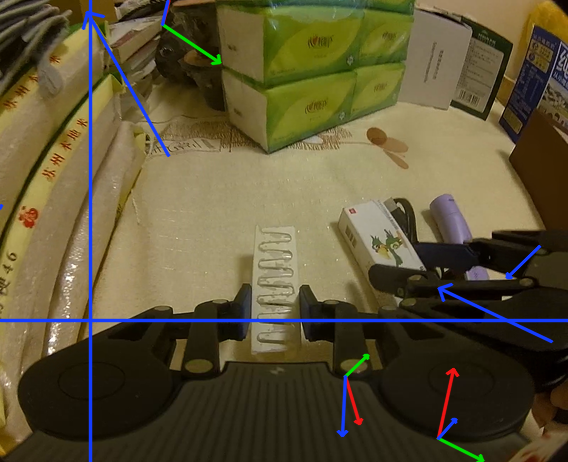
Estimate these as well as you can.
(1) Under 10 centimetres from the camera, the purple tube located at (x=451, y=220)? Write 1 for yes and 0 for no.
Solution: 0
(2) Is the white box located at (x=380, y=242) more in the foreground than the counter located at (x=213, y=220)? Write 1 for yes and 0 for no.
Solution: 1
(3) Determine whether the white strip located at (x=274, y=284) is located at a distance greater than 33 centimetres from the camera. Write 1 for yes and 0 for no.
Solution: 0
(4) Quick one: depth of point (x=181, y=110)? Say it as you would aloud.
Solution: Thirty-five centimetres.
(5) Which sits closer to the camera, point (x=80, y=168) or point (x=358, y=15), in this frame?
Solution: Point (x=80, y=168).
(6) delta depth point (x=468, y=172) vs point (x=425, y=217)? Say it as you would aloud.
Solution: Five centimetres.
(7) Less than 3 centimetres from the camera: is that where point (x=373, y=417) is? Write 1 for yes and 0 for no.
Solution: 0
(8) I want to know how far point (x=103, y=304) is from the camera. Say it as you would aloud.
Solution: Eighteen centimetres.
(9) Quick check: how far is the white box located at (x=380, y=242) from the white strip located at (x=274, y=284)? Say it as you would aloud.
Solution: Nine centimetres.
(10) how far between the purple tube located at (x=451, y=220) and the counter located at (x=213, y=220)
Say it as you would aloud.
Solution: Twenty-two centimetres.
